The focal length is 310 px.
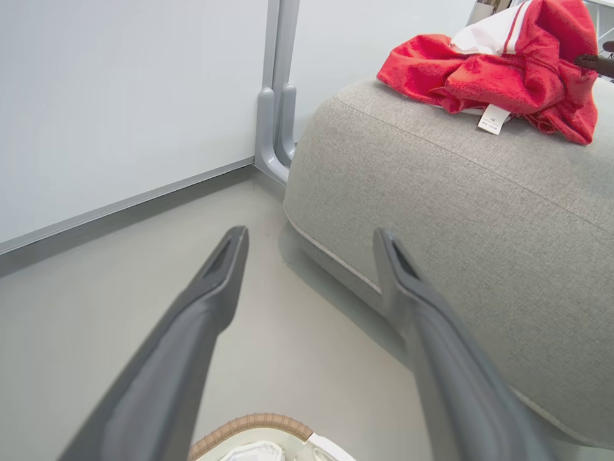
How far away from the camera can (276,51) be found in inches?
24.51

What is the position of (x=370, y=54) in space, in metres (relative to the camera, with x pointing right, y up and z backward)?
(0.179, 0.497, -0.854)

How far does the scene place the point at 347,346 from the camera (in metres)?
0.51

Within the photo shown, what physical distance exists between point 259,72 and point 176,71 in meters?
0.18

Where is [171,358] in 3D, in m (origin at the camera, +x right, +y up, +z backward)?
(-0.027, -0.026, -0.063)

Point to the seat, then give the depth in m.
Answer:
[499,191], 0.321 m

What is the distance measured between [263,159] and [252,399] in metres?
0.50

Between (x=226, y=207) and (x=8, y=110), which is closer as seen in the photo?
(x=8, y=110)

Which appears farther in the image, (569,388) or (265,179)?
(265,179)

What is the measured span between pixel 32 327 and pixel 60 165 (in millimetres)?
240

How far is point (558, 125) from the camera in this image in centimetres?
33.9

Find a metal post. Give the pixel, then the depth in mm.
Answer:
(275, 96), 686 mm

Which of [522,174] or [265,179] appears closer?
[522,174]

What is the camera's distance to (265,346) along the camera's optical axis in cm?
48.4

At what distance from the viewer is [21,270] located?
495 millimetres

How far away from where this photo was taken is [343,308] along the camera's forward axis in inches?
22.14

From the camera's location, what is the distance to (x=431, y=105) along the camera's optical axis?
384 millimetres

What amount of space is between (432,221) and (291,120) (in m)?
0.50

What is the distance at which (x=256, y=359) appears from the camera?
1.532ft
